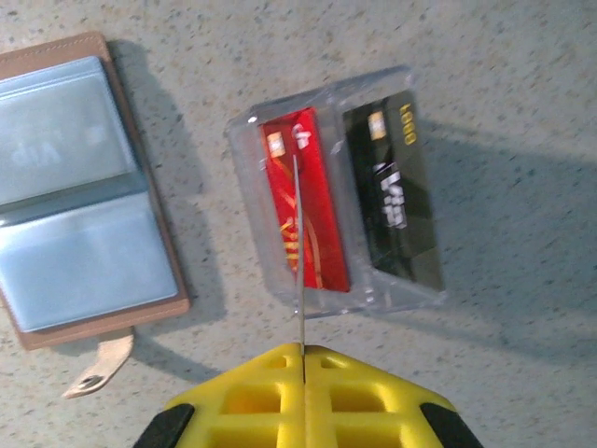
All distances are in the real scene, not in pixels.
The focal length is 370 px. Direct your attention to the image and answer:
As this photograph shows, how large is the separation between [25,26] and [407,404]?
0.805 feet

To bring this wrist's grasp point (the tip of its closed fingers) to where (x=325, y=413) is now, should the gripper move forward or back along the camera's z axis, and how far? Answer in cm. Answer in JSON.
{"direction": "back", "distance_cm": 3.4}

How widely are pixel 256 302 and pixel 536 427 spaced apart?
0.215 meters

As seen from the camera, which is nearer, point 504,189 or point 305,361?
point 305,361

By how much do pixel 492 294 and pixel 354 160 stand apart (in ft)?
0.422

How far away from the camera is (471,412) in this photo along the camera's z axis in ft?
0.810

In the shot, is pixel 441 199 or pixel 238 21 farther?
pixel 441 199

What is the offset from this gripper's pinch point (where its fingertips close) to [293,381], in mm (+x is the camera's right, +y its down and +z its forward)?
(-3, -5, -23)

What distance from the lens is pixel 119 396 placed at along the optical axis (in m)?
0.232

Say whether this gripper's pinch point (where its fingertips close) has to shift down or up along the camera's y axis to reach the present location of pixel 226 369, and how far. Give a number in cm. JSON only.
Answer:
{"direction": "down", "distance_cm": 5.6}

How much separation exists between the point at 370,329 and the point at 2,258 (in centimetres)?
21.7

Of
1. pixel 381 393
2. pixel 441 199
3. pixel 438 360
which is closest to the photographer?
pixel 381 393

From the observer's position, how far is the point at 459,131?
0.687 feet

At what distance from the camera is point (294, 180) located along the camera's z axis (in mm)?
176

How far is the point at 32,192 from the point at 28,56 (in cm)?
7.0

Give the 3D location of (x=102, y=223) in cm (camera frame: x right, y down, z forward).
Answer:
(-10.9, -0.2, 20.0)

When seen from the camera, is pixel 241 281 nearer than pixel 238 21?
No

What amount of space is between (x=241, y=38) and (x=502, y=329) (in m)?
0.237

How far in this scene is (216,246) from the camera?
0.709ft

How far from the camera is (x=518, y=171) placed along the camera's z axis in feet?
0.706

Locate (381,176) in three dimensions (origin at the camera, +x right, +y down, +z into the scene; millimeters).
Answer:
(38, -24, 171)

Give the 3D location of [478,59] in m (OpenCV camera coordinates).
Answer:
(0.099, -0.094, 0.202)

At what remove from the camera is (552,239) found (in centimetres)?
22.5

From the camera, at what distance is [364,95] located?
161 mm

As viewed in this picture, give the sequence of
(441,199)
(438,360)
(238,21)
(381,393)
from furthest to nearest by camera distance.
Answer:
(438,360) → (441,199) → (238,21) → (381,393)

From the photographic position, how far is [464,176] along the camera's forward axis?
0.704ft

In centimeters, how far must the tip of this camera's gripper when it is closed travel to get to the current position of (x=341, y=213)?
8.4
